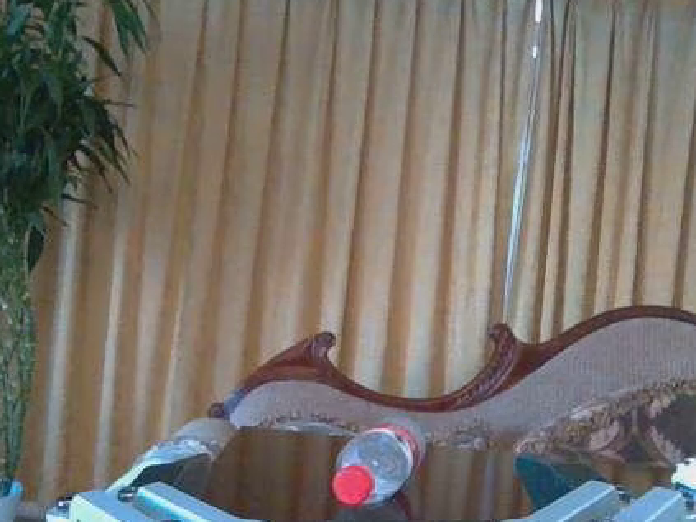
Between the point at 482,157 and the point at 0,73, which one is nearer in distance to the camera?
the point at 0,73

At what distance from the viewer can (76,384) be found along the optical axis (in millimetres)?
2506

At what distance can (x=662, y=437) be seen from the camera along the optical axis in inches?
69.31

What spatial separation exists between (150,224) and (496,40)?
5.126 feet

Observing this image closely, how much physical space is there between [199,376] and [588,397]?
1.447 meters

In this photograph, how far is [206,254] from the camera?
8.448 ft

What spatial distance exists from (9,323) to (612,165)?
230.5cm

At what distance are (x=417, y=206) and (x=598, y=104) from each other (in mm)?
851

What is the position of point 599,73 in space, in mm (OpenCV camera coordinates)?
(1018, -754, 2711)

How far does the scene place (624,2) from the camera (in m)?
2.740

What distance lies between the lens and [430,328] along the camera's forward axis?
8.499 feet

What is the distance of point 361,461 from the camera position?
0.571 metres

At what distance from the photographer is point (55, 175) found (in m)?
1.820

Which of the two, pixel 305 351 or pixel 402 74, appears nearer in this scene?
pixel 305 351

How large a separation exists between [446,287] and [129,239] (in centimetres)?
127.6

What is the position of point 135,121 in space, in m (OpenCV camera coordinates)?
(-0.841, -0.550, 2.594)

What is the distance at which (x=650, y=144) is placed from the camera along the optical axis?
8.868 feet

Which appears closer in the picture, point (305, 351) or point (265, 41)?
point (305, 351)

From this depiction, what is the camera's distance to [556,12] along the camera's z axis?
2711mm

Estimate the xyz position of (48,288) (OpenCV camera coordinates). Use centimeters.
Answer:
(-118.3, 11.2, 252.3)

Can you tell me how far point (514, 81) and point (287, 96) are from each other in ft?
2.975
